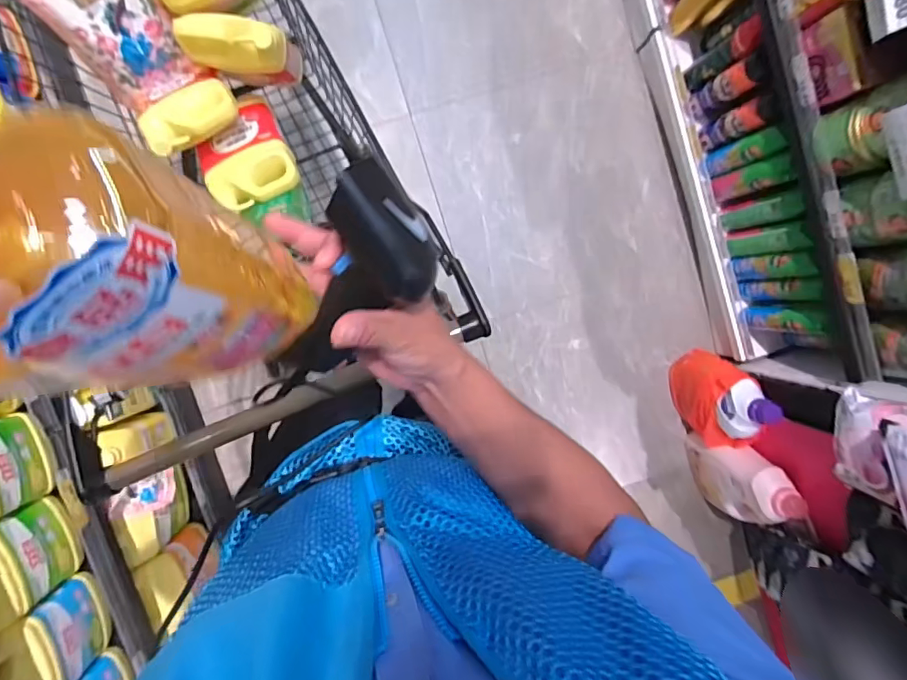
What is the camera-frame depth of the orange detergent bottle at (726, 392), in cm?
134.3
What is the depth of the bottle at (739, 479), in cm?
134.3
